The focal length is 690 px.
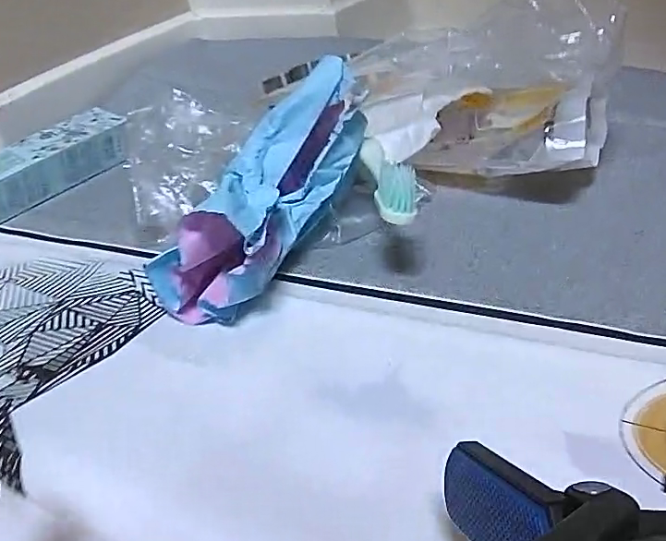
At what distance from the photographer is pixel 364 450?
196mm

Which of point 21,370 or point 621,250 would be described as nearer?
point 21,370

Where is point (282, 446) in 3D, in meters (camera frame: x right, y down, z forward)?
(-0.014, 0.052, 0.198)

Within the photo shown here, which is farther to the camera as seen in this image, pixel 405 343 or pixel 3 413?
pixel 405 343

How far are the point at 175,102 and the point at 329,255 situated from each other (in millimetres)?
114

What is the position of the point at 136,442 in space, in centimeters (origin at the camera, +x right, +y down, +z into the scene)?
(-5.9, 5.2, 19.9)

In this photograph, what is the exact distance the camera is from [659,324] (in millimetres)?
230

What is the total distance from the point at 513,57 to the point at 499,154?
0.155 ft

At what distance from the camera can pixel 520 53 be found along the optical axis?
1.012ft

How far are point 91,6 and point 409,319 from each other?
408 mm

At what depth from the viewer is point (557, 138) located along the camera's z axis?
12.18 inches

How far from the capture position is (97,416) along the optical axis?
0.687 ft

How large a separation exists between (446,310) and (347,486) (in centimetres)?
9.3

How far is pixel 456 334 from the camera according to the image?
0.790 feet

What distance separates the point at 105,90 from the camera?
20.44 inches

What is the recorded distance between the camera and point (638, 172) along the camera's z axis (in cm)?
32.9

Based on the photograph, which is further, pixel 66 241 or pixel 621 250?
pixel 66 241

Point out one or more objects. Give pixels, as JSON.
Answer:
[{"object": "crumpled clear plastic bag", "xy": [526, 71]}]
